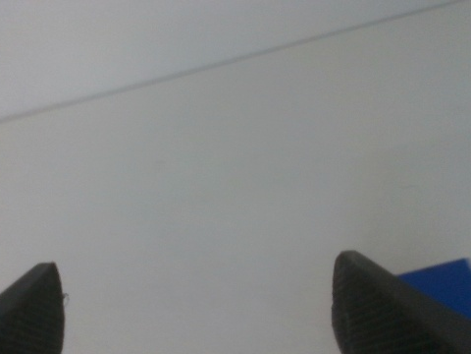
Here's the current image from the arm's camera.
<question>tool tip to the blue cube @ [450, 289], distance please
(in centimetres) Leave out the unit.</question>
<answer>22.3</answer>
